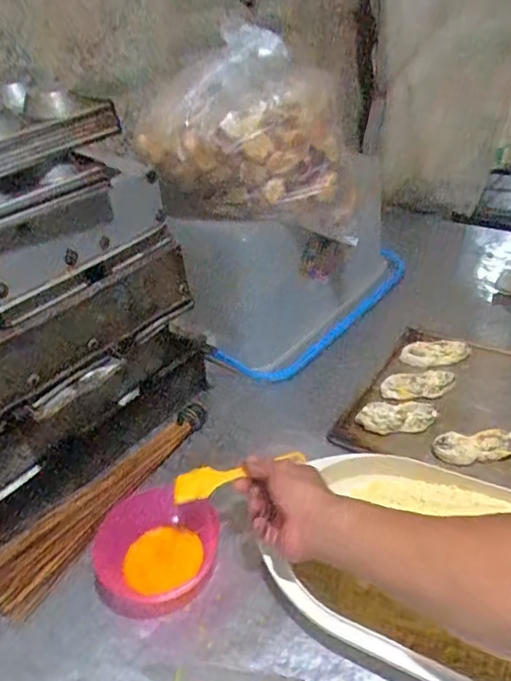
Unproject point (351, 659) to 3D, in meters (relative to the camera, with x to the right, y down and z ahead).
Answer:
(0.094, 0.311, 0.525)

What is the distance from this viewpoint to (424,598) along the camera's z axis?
1.428 ft

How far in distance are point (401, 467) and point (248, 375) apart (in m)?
0.322

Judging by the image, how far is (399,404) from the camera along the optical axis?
797 millimetres

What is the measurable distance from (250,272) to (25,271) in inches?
18.21

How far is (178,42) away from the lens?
79.6cm

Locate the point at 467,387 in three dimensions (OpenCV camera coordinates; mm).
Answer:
(337, 74, 856)

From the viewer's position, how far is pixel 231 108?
0.771 metres

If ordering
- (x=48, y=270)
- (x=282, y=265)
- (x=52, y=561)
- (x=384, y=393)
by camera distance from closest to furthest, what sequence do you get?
(x=48, y=270)
(x=52, y=561)
(x=384, y=393)
(x=282, y=265)

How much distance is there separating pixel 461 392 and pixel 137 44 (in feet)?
2.462

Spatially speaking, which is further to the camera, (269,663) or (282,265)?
(282,265)

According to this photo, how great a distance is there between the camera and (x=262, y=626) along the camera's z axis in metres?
0.564

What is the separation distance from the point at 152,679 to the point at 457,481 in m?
0.402

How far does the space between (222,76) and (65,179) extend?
33.3 cm

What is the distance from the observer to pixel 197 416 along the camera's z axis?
0.818m

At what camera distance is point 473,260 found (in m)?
1.159

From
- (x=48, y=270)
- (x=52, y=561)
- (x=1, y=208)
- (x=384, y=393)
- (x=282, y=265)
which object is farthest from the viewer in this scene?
(x=282, y=265)

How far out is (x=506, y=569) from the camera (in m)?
0.401

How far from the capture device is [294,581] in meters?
0.551

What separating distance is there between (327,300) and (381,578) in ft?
2.001

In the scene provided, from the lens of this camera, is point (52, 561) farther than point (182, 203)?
No

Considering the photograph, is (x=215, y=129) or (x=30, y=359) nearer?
(x=30, y=359)

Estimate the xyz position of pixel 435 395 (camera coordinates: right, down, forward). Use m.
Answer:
(0.274, 0.084, 0.821)
